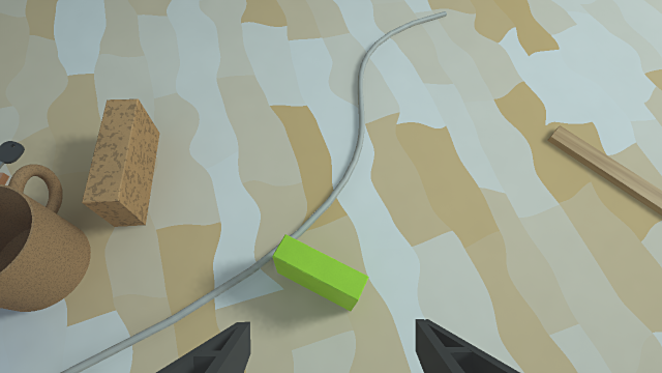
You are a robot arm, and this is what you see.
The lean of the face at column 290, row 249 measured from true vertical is 90 deg.
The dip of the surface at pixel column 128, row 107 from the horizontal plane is 0 deg.
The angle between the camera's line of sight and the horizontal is 63 deg.
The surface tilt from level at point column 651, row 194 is 1 deg.
